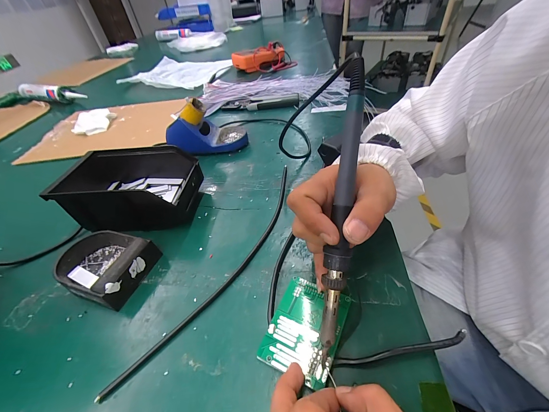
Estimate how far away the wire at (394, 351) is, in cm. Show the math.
Endpoints: (334, 366), (466, 335)
Real size ~ 11.1 cm
Size in pixels = sqrt((466 - 334)**2 + (366 - 335)**2) = 136 px
Focal length ~ 240 px
Depth = focal length * real size / size in pixels = 240 * 11.1 / 136 = 19.6 cm
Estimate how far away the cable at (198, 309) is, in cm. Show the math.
Endpoints: (287, 173), (99, 403)
Real size ~ 35.9 cm
Size in pixels = sqrt((287 - 99)**2 + (403 - 173)**2) = 297 px
Depth = focal length * real size / size in pixels = 240 * 35.9 / 297 = 29.0 cm
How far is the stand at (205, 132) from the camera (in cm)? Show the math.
Endpoints: (183, 107), (245, 146)
Real size ~ 14.4 cm
Size in pixels = sqrt((245 - 183)**2 + (146 - 107)**2) = 73 px
Depth = focal length * real size / size in pixels = 240 * 14.4 / 73 = 47.3 cm
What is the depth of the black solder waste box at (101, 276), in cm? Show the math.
Endpoints: (127, 234), (79, 296)
Real size ~ 9.3 cm
Size in pixels = sqrt((127 - 79)**2 + (296 - 234)**2) = 78 px
Depth = focal length * real size / size in pixels = 240 * 9.3 / 78 = 28.6 cm
